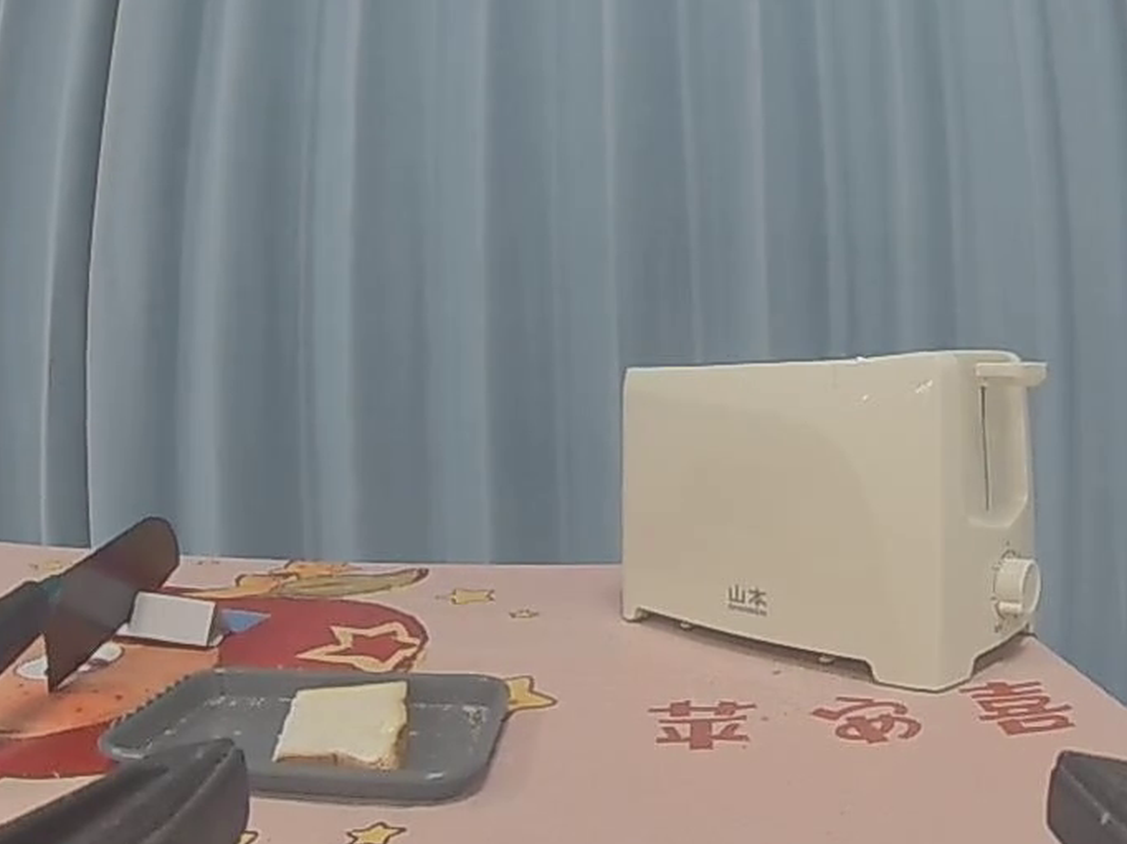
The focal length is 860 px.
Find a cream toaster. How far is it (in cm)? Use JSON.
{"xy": [803, 502], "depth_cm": 43.0}
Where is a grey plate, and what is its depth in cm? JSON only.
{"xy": [242, 706], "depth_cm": 36.2}
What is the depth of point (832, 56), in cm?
121.4
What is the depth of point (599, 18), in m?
1.221
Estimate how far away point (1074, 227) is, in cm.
118.5
